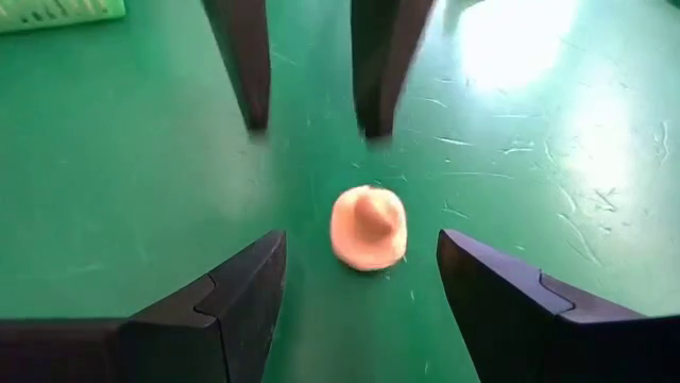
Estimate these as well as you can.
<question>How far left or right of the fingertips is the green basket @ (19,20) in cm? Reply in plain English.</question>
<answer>19.9 centimeters left or so.</answer>
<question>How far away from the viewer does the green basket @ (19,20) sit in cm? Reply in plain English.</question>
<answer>I'd estimate 20.3 centimeters.</answer>
